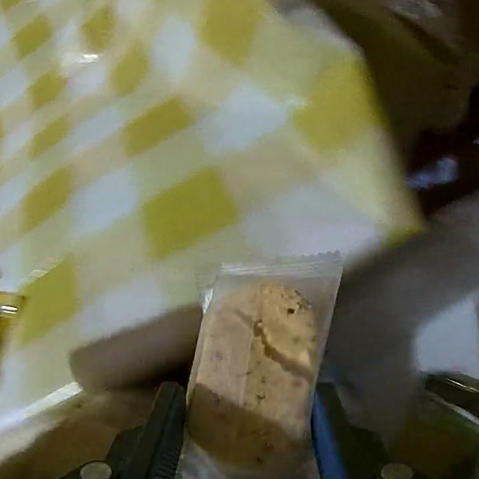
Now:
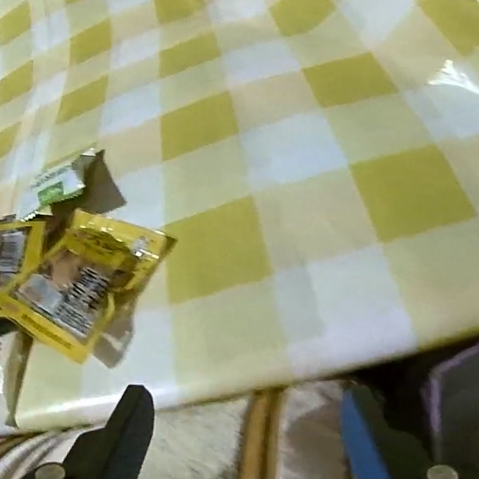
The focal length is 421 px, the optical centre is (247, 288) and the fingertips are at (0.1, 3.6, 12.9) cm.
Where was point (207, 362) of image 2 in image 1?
[39, 388]
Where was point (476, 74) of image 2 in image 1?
[254, 82]
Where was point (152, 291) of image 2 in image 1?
[13, 341]
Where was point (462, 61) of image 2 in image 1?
[241, 75]
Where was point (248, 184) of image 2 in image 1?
[72, 241]
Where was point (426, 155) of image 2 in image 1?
[202, 176]
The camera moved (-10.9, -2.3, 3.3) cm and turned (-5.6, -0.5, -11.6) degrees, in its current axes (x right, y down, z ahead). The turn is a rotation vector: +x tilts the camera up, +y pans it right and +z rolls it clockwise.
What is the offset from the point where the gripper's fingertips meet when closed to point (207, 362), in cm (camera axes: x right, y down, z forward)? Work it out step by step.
Match in image 1: (39, 388)
Lens distortion: too large to triangulate
Depth by eye ≈ 19.7 cm
Right of the camera = (x - centre x) · depth / focal length = (207 - 247) · 19.7 / 421 = -1.9 cm
Down from the camera = (y - centre y) · depth / focal length = (362 - 288) · 19.7 / 421 = 3.5 cm
Offset = (right, down, depth) - fingertips = (-1.9, 3.5, 19.7) - (0.1, 3.6, 12.9) = (-2.0, -0.1, 6.8) cm
If I closed now, would that point be between the fingertips? no
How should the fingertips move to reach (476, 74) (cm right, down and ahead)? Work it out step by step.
Match in image 1: (254, 82)
Lens distortion: too large to triangulate
Depth by eye ≈ 21.4 cm
Right of the camera ≈ 14.6 cm
Down from the camera ≈ -13.6 cm
Offset = (right, down, depth) - fingertips = (14.6, -13.6, 21.4) - (0.1, 3.6, 12.9) = (14.5, -17.2, 8.5) cm
If I closed now, would that point be between the fingertips? no
